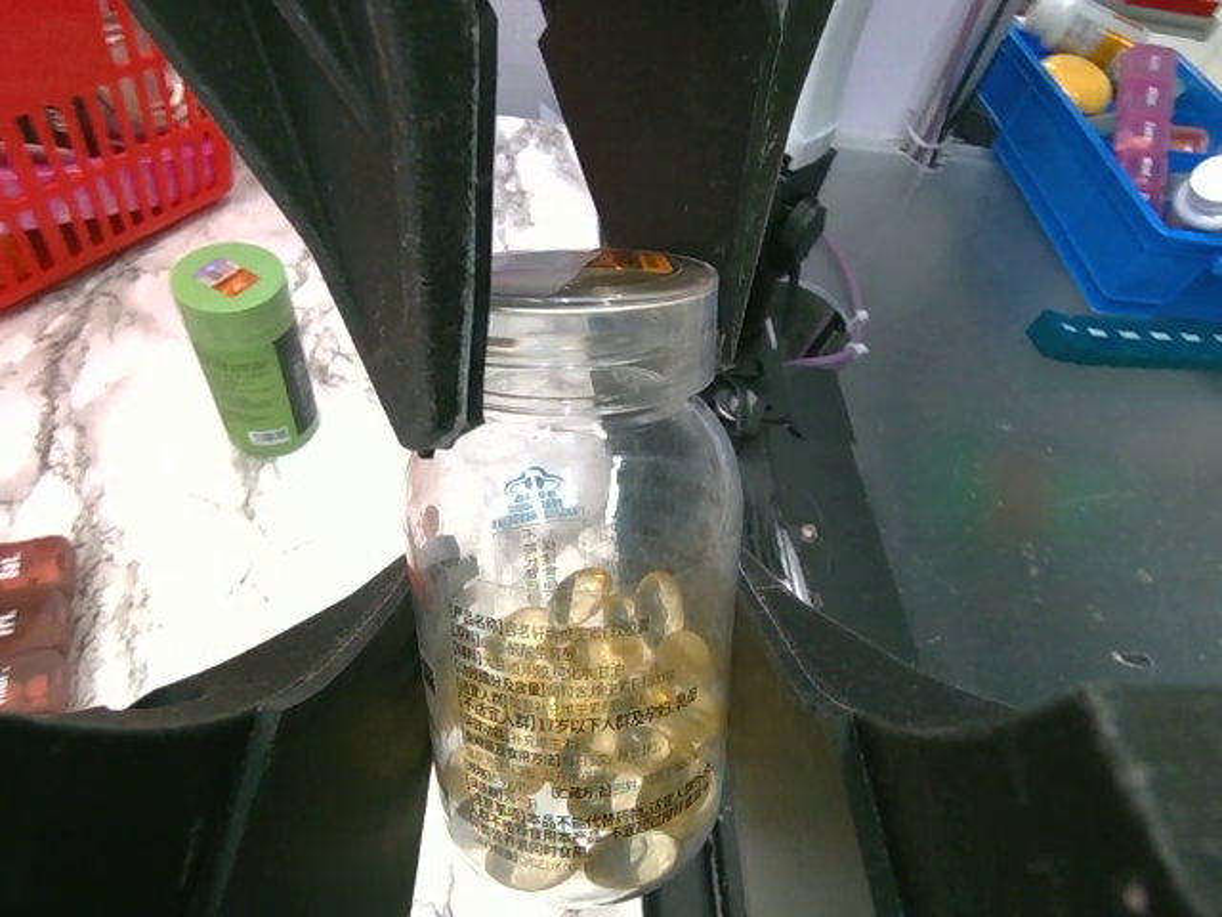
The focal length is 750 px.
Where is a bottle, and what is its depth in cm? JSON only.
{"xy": [575, 526], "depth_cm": 9.7}
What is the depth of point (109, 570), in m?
0.36
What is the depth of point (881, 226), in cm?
64.8
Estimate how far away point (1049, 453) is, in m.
0.51
